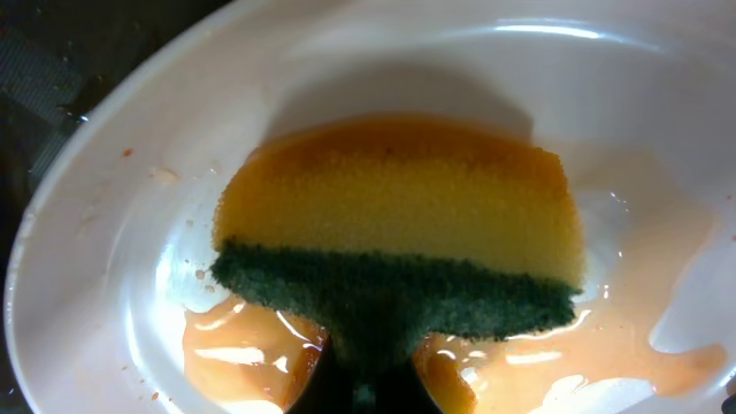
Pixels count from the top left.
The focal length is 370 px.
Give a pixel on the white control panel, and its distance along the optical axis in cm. No white control panel in view, so I can't say.
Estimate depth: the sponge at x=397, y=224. 7 centimeters, roughly.
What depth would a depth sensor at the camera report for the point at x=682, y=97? Maybe 7 centimeters.
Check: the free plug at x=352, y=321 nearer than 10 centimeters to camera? There isn't a free plug in this view.
